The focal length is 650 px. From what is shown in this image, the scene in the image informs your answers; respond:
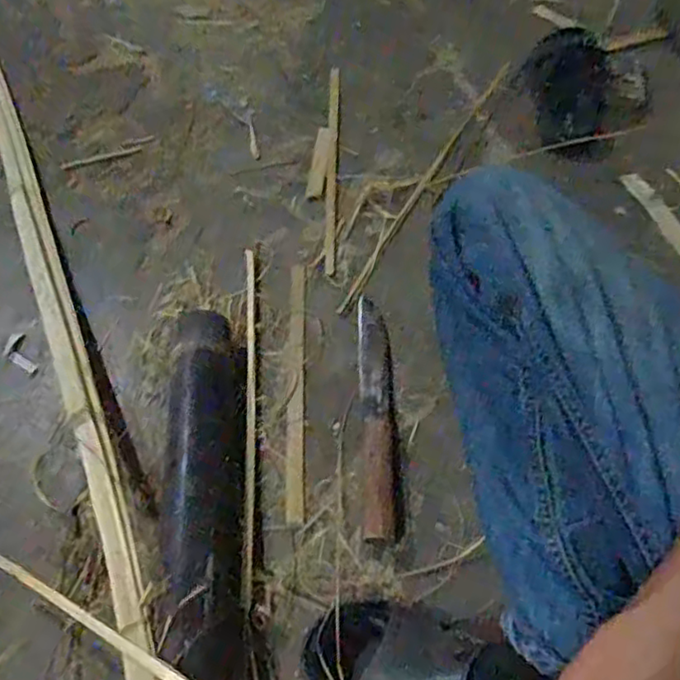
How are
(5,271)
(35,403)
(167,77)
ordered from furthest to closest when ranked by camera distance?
(167,77) → (5,271) → (35,403)

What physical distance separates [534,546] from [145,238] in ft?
2.191

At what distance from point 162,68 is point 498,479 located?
0.921 m

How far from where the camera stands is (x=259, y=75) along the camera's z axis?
113.2cm

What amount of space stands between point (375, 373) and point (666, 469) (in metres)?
0.378

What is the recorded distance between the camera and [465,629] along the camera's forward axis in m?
0.574

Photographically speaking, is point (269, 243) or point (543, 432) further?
point (269, 243)

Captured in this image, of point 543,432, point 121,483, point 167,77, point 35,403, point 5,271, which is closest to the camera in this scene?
point 543,432

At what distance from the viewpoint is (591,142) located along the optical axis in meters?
0.909

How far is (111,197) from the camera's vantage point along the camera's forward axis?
962 millimetres

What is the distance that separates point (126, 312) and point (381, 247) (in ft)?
1.140

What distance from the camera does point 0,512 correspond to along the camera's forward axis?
2.332 feet

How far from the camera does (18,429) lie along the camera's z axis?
2.482 feet

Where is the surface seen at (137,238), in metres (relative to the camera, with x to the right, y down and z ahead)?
(-0.289, -0.144, 0.926)

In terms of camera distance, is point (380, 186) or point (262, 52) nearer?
point (380, 186)

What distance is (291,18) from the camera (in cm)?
120.9

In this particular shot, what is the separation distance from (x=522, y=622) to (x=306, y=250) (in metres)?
0.531

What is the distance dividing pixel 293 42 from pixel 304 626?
952 millimetres

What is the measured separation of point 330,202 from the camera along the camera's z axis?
91.9 cm

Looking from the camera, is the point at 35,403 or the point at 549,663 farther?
the point at 35,403

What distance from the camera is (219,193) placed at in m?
0.938

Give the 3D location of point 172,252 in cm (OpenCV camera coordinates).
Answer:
(-23.3, -12.1, 90.4)

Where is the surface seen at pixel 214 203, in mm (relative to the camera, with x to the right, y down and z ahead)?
(-179, -196, 932)
